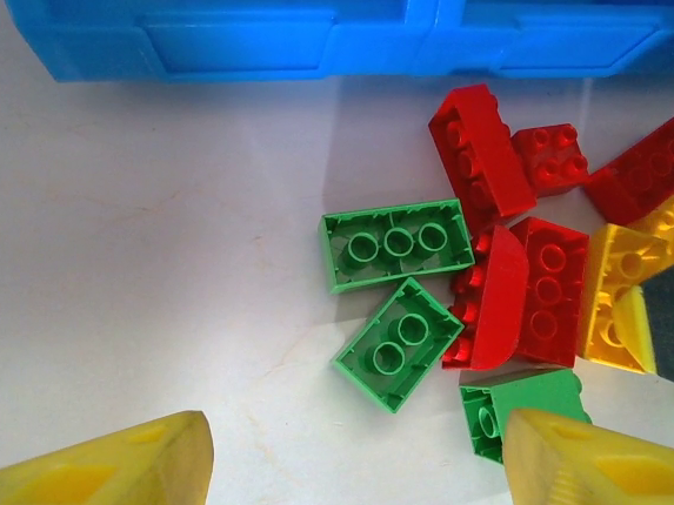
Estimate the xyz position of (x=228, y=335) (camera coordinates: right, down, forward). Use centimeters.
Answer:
(-4.7, 3.6, 20.0)

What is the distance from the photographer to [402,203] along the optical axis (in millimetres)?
229

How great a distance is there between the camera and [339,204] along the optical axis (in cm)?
22.4

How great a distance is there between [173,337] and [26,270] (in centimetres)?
6.7

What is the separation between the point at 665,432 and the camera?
0.719 feet

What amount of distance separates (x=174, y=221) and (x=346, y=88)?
109mm

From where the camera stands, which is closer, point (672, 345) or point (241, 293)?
point (672, 345)

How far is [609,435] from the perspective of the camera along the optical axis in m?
0.075

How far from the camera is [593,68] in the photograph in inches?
9.15

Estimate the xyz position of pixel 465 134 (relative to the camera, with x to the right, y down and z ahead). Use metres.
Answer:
(0.059, -0.055, 0.214)

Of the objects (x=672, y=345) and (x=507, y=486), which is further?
(x=507, y=486)

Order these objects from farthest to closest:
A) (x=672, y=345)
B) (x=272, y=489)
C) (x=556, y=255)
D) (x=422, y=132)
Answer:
(x=422, y=132), (x=556, y=255), (x=272, y=489), (x=672, y=345)

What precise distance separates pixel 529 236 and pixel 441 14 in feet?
0.340

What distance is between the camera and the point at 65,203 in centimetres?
20.4

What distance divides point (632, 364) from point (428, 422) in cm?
9.6

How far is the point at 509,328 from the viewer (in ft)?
0.613

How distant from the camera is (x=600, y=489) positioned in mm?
60

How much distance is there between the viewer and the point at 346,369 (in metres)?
0.181

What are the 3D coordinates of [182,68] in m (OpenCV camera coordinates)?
(-0.064, -0.077, 0.195)

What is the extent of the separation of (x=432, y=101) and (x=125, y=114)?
0.501 ft

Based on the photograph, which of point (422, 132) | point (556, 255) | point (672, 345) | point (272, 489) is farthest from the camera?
point (422, 132)

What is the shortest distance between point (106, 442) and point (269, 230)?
0.470 feet

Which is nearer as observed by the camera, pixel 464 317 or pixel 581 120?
pixel 464 317
